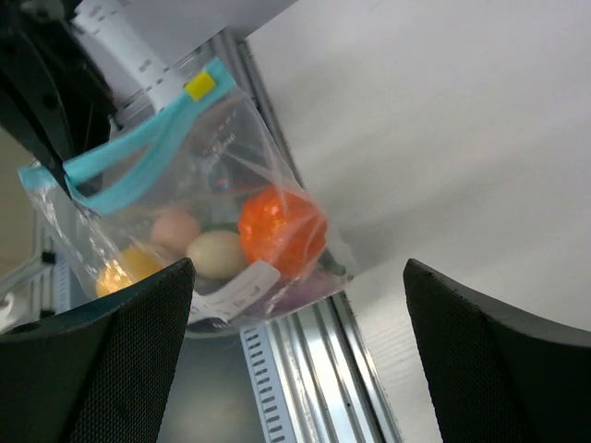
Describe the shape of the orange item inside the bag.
Roughly round
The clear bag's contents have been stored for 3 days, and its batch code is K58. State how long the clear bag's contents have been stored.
The clear bag's contents have been stored for 3 days.
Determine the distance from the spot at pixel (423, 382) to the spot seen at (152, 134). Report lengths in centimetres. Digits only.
35.1
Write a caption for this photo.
A gripper lifts a clear, blue-edged bag of colorful rounded items beside a pale surface.
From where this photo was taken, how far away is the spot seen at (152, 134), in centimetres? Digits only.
21.1
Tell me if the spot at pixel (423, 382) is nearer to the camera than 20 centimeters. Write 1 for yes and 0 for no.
0
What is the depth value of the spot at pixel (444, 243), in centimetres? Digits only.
41.0
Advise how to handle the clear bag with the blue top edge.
Grip it firmly by the blue edge and keep it upright so that nothing spills out.
